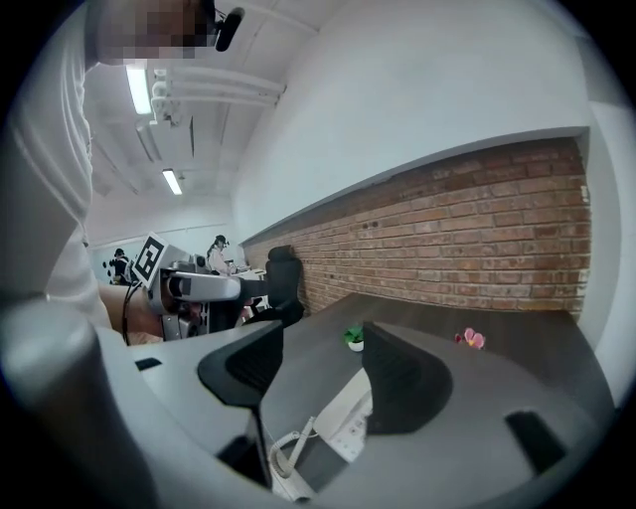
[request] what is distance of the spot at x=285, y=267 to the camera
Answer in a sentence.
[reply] I'd estimate 157.0 centimetres.
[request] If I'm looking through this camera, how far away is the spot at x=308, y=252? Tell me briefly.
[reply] About 143.0 centimetres.
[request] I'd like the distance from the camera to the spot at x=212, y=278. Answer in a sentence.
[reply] That's 13.7 centimetres.
